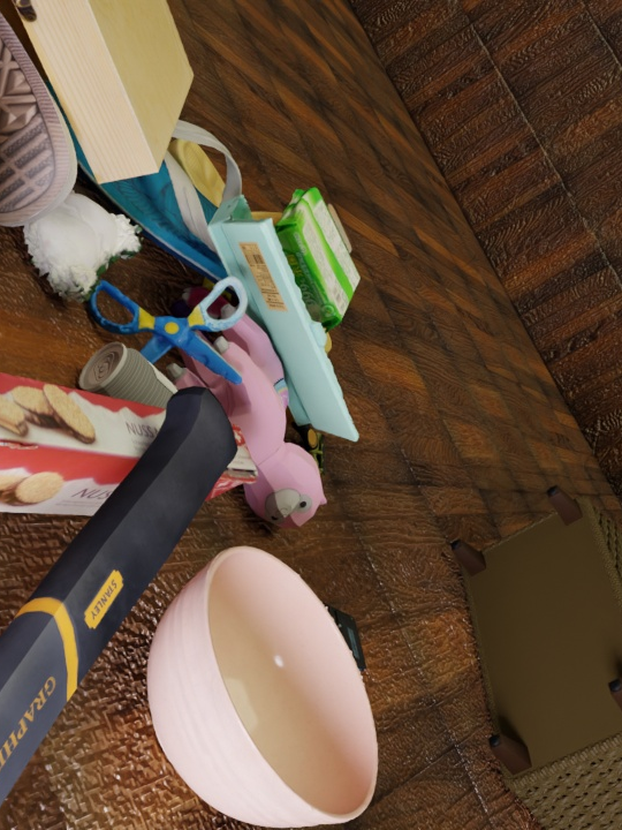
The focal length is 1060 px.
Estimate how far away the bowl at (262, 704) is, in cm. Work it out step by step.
Edges: (262, 550), (262, 827)
Real size: about 14.9 cm
Apparent size = 827 - 550 = 277 px
Depth = focal length * real size / apparent size = 1060 * 14.9 / 277 = 57.0 cm
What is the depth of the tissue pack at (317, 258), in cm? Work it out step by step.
Edges: (294, 192), (344, 316)
Real size: about 12.2 cm
Apparent size = sqrt((344 - 294)^2 + (316 - 192)^2) = 134 px
Depth = focal length * real size / apparent size = 1060 * 12.2 / 134 = 96.5 cm
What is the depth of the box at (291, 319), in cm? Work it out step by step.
Edges: (227, 201), (340, 438)
Real size: about 20.5 cm
Apparent size = sqrt((340 - 227)^2 + (438 - 201)^2) = 263 px
Depth = focal length * real size / apparent size = 1060 * 20.5 / 263 = 82.6 cm
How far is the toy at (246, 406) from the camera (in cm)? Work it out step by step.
Edges: (208, 338), (311, 519)
Real size: about 15.6 cm
Apparent size = sqrt((311 - 208)^2 + (519 - 338)^2) = 208 px
Depth = focal length * real size / apparent size = 1060 * 15.6 / 208 = 79.5 cm
